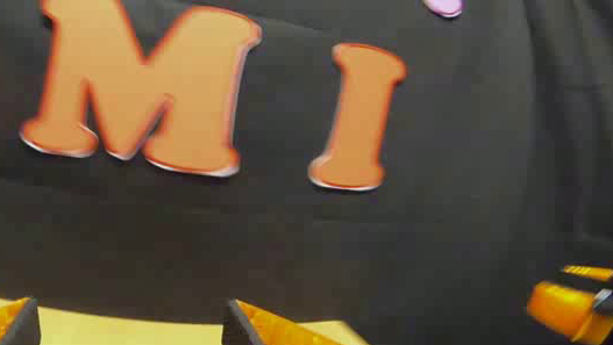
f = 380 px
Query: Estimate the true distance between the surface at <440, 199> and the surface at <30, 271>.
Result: The distance is about 92.2 cm.
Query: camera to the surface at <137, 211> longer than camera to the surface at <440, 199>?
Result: No
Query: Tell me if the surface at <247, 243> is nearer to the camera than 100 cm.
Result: Yes
